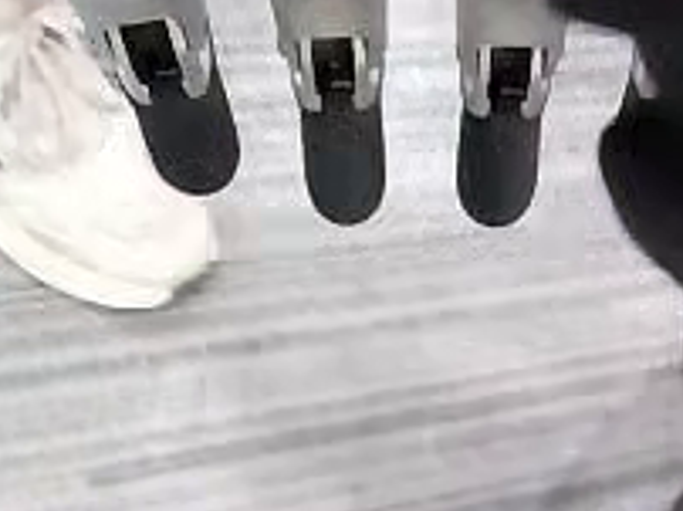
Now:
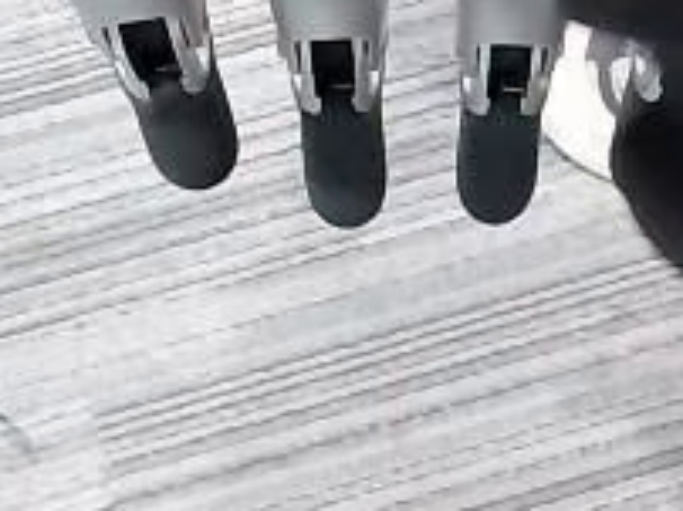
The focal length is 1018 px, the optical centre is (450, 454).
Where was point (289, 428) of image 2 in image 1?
[46, 348]
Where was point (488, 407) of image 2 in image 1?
[245, 356]
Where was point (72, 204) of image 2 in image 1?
out of view
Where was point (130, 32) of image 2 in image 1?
on the gripper
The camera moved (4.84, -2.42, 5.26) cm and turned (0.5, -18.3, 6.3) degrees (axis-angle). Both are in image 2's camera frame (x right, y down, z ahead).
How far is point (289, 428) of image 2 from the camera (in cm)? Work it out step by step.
Same point in image 1: (46, 348)
Lens distortion: small
Without the rotation = (46, 348) rotated by (-0.5, 18.3, -6.3) degrees = (382, 389)
Disparity in x = 382 - 289 = 93 px
Pixels from centre = 382 - 450 = -68 px
Depth = (focal length × move right - pixels from centre × move ahead) / disparity = (1018 × 4.84 - (-68) × 5.26) / 93 = (4927.12 - (-357.68)) / 93 = 5284.8 / 93 = 56.8 cm
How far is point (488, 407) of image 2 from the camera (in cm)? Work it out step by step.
Same point in image 1: (245, 356)
Lens distortion: small
Without the rotation = (245, 356) rotated by (-0.5, 18.3, -6.3) degrees = (564, 371)
Disparity in x = 564 - 488 = 76 px
Pixels from centre = 564 - 450 = 114 px
Depth = (focal length × move right - pixels from centre × move ahead) / disparity = (1018 × 4.84 - 114 × 5.26) / 76 = (4927.12 - 599.64) / 76 = 4327.48 / 76 = 56.9 cm
